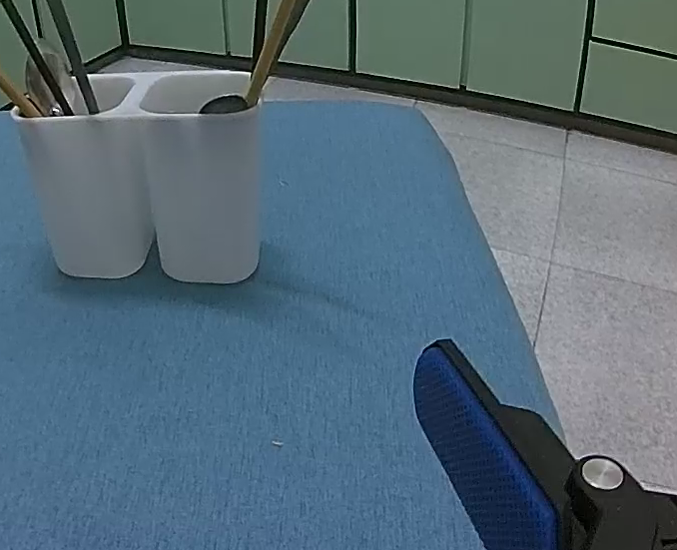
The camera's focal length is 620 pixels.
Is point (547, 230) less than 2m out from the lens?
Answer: Yes
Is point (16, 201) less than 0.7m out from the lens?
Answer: Yes
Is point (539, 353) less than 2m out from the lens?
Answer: Yes
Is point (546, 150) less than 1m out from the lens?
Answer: No
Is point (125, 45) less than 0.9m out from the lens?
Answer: No
